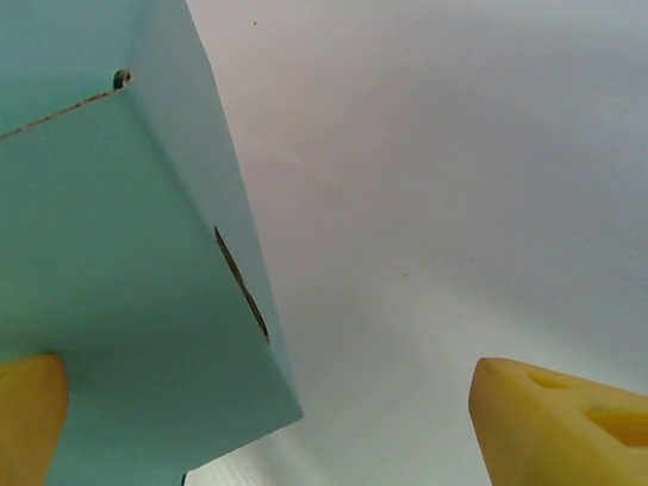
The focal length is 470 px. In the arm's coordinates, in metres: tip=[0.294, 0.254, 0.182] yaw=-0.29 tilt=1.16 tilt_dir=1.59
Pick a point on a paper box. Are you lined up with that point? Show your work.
Paper box: pixel (66, 237)
Going straight down, the gripper lands at: (484, 452)
Gap right in the picture ≈ -0.013 m
Gap up in the picture ≈ 0.015 m
Picture right, in the arm's axes = (cos(yaw), sin(yaw)) = (cos(-0.29), sin(-0.29)) = (0.958, -0.286)
Picture up, in the arm's axes = (-sin(yaw), cos(yaw)) = (0.286, 0.958)
Move = gap right × picture right + gap up × picture up = -0.013 × (0.958, -0.286) + 0.015 × (0.286, 0.958) = (-0.008, 0.018) m
New position = tip + move = (0.294, 0.254) + (-0.008, 0.018) = (0.286, 0.272) m
Distance to move = √((-0.008)² + 0.018²) = 0.01970 m
Lined up (within 0.02 m)? 0.01970 < 0.02, so yes
